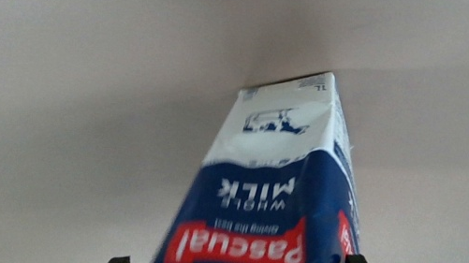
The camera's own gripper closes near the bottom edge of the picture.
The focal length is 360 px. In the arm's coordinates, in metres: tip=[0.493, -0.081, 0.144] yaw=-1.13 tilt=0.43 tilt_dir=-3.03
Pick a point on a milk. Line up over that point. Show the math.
Milk: at (271, 203)
Where the gripper would land: (273, 113)
Gap right in the picture ~ 0.014 m
Gap up in the picture ~ 0.029 m (as if seen from straight overhead; perspective puts the point's pixel below the landing spot)
Picture right, in the arm's axes = (cos(yaw), sin(yaw)) = (cos(-1.13), sin(-1.13)) = (0.427, -0.904)
Picture up, in the arm's axes = (-sin(yaw), cos(yaw)) = (0.904, 0.427)
Move = gap right * picture right + gap up * picture up = 0.014 * (0.427, -0.904) + 0.029 * (0.904, 0.427) = (0.032, 0.000) m
Target = tip + move = (0.493, -0.081) + (0.032, 0.000) = (0.525, -0.081) m
Length of the move = sqrt(0.032**2 + 0.000**2) = 0.032 m
Lined up before the move (within 0.02 m)? 0.032 >= 0.02, so no
